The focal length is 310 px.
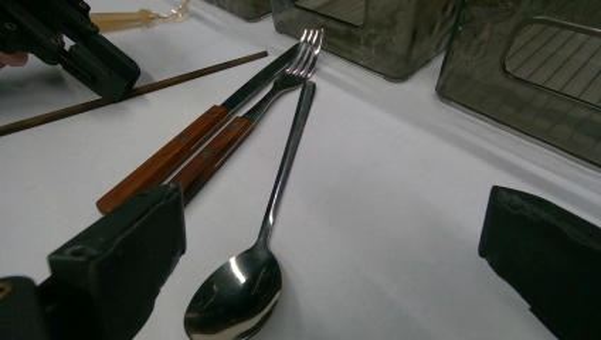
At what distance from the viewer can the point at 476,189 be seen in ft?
0.52

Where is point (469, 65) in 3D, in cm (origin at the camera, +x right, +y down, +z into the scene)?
(9.9, -6.1, 17.9)

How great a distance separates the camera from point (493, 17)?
0.515 feet

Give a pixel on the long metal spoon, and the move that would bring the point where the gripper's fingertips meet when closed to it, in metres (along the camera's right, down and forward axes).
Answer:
(265, 234), offset (-0.026, 0.025, 0.041)

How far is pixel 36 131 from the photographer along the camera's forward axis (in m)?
0.23

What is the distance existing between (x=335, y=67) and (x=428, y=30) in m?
0.07

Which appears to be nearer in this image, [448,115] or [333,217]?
[333,217]

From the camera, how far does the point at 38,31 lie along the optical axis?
201 mm

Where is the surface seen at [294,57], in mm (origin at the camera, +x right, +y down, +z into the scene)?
(-5, -93, 255)

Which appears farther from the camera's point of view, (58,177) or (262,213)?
(58,177)

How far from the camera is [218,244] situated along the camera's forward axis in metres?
0.15

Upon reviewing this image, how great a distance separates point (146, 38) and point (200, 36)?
0.200 feet

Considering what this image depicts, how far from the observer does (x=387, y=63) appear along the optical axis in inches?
8.63

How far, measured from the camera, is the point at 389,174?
0.555 ft

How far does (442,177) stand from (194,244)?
133 mm

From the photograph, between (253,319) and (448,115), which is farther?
(448,115)

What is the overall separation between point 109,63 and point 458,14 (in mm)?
241

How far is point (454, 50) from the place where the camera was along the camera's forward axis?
0.18 metres
